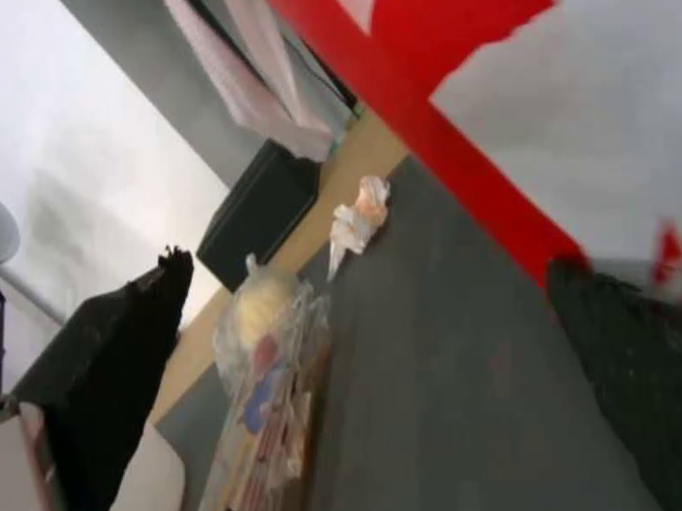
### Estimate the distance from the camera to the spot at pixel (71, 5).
70.4 cm

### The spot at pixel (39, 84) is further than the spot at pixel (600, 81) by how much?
67.1 cm

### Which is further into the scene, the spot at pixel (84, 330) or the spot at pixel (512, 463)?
the spot at pixel (512, 463)

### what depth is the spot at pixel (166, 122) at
77.1 cm

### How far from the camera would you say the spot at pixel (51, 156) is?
81.6 cm

